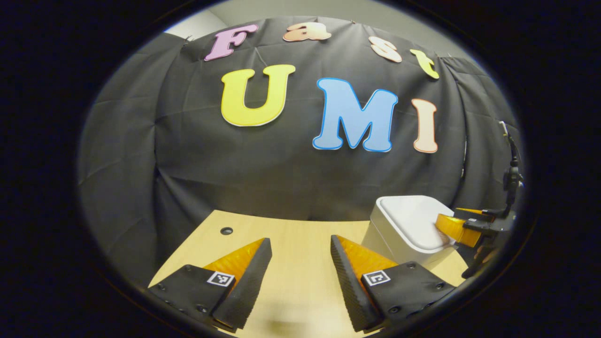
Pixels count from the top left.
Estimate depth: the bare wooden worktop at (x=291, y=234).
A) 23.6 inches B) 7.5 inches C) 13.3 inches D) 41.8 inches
A)
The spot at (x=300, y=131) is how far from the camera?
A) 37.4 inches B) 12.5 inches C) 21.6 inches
C)
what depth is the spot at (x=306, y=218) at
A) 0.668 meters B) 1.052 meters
A)
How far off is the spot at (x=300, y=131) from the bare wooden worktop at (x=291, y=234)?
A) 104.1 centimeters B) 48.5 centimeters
B)
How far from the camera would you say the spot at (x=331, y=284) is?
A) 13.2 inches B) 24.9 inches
A)
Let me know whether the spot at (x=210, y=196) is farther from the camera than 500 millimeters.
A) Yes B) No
A)
